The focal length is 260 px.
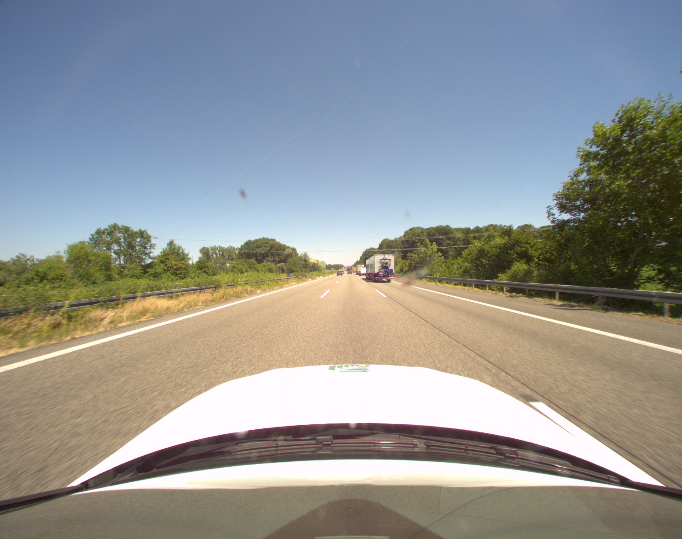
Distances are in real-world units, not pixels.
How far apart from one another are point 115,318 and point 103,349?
308 cm

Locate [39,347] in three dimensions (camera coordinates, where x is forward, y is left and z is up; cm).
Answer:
(544, 652, -166)

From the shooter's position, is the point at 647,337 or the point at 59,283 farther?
the point at 59,283

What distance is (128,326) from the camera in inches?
288

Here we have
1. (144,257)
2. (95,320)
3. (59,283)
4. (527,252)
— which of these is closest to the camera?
(95,320)

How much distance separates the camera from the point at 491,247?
22328 millimetres

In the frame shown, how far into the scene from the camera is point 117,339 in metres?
5.86

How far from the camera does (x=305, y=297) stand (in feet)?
49.8

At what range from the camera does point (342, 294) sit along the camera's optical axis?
16.3 meters

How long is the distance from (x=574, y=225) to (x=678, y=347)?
11695 millimetres

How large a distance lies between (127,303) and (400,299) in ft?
37.6

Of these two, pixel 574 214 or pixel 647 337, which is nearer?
pixel 647 337

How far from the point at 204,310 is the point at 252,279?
1121 centimetres

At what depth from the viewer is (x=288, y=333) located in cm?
625

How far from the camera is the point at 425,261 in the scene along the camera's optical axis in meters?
45.2

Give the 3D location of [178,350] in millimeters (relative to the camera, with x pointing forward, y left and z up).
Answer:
(5003, 3276, -1593)

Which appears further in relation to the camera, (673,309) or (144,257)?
(144,257)

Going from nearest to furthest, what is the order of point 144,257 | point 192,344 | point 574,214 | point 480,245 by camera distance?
point 192,344
point 574,214
point 480,245
point 144,257

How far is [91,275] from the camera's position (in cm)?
3043

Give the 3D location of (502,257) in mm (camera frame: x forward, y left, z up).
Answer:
(20156, -12391, 813)

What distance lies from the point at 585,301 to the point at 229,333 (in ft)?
50.8

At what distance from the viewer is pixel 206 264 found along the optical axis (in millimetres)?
54158

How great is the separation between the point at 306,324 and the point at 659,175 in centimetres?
1515
